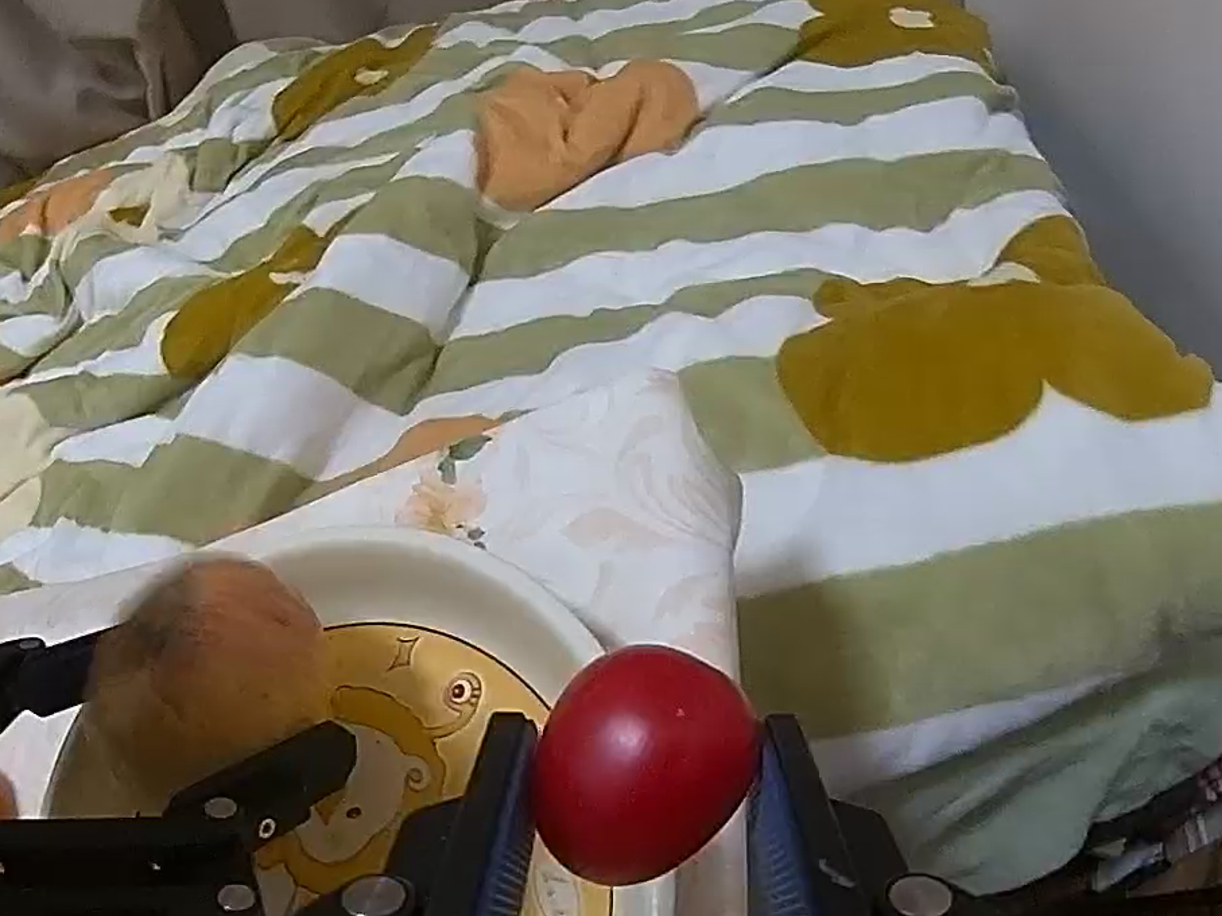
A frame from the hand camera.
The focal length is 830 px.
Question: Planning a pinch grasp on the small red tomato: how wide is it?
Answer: About 1.1 inches

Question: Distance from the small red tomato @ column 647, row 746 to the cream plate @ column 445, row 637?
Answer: About 5.7 inches

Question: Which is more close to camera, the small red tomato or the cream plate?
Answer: The small red tomato

